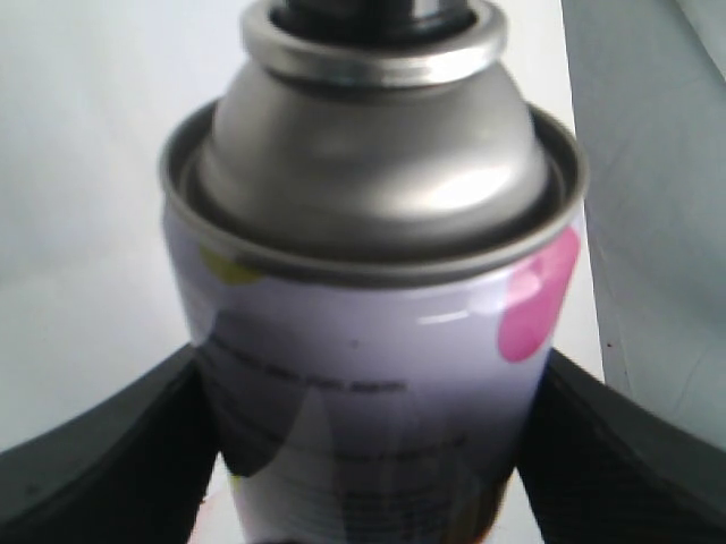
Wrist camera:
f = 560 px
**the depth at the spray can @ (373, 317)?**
about 6.6 centimetres

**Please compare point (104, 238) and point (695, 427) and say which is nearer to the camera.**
point (104, 238)

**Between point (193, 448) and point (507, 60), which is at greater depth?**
point (507, 60)

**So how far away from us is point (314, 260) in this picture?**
about 6.5 centimetres

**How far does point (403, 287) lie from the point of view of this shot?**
about 6.5 centimetres

